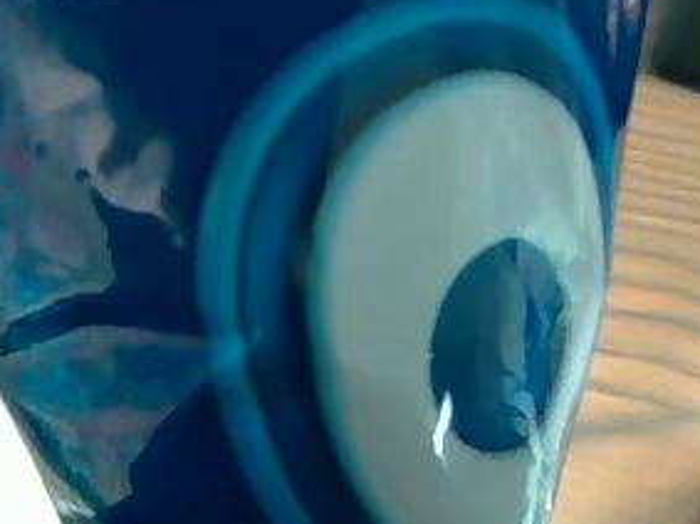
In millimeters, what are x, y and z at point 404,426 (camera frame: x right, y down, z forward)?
(4, 12, 61)

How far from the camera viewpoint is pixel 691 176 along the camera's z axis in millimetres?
197

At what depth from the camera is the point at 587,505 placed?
0.756 feet

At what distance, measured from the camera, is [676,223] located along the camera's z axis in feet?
0.661

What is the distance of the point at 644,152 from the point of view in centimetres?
19.2

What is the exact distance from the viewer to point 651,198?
197 millimetres

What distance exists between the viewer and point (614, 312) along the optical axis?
208 millimetres

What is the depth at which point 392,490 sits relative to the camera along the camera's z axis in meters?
0.061

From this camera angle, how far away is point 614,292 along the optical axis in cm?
20.5

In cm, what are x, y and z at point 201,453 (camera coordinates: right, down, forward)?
(-1.1, 1.4, 5.8)

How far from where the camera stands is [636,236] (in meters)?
0.200
